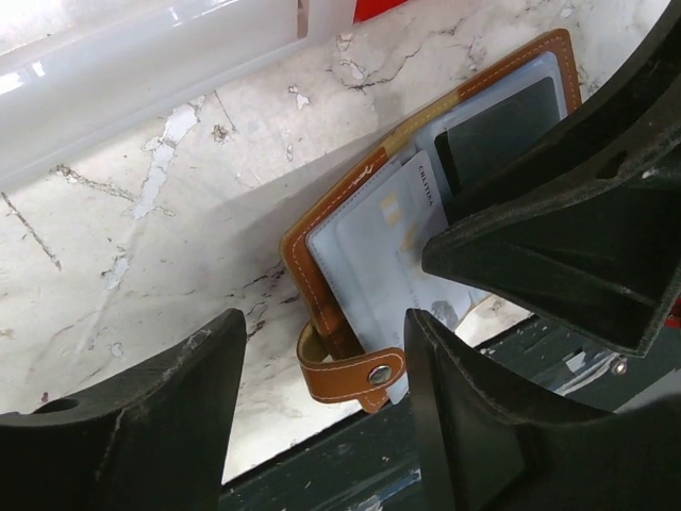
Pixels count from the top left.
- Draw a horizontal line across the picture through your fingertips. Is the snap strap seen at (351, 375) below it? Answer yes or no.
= yes
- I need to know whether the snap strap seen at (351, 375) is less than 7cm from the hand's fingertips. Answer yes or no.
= yes
